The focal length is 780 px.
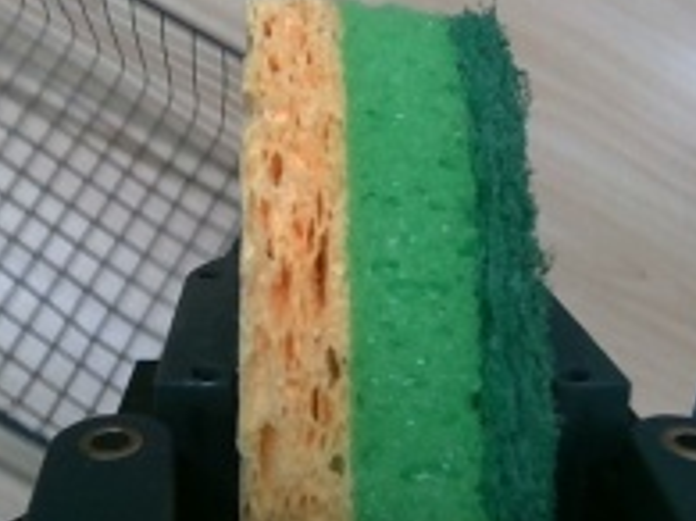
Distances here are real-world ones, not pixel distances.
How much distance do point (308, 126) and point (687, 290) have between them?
1.052 ft

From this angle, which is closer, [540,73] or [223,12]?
[223,12]

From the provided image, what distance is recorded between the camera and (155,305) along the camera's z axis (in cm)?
30.4

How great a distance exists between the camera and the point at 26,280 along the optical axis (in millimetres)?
297

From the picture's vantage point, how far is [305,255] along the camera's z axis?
0.07m

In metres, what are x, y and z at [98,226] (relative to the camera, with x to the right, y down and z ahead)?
(-0.102, -0.014, 0.309)

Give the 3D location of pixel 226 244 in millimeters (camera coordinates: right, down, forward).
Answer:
(-50, -7, 318)

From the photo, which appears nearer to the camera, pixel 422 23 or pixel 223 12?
pixel 422 23

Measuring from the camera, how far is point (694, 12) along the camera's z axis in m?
0.41

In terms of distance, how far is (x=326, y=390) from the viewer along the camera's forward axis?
7.0cm

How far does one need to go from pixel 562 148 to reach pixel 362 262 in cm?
31.5

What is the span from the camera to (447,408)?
0.07 meters

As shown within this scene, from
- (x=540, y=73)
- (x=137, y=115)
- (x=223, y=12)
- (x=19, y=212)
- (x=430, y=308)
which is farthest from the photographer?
(x=540, y=73)

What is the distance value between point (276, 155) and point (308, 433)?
0.088 ft

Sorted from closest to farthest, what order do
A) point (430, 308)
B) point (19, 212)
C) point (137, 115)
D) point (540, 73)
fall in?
point (430, 308)
point (19, 212)
point (137, 115)
point (540, 73)

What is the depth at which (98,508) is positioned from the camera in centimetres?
6.3

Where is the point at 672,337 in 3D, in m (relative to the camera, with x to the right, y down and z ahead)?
(0.140, 0.033, 0.348)

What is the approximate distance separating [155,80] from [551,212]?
0.608ft

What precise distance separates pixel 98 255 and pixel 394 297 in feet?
0.84

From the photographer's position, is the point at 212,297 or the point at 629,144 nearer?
the point at 212,297

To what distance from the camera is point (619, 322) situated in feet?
1.13

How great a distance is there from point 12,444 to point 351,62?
25.0 centimetres

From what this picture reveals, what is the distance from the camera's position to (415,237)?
0.07 metres
